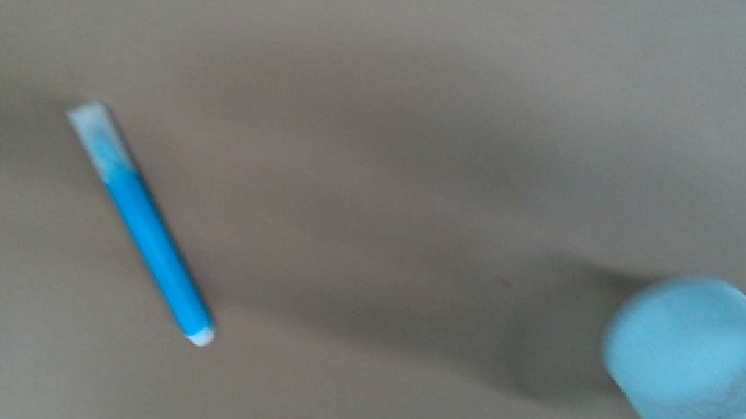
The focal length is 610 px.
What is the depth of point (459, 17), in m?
0.26
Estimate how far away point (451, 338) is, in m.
0.33
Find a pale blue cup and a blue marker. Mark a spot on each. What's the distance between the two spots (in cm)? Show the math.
Pale blue cup: at (709, 371), depth ≈ 26.9 cm
Blue marker: at (89, 119), depth ≈ 27.4 cm
Difference across the image ≈ 30.1 cm
Depth difference = 27.4 − 26.9 = 0.5 cm
Straight-line distance = √(difference across the image² + depth difference²) = √(30.1² + 0.5²) = 30.1 cm
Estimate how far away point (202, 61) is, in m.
0.27
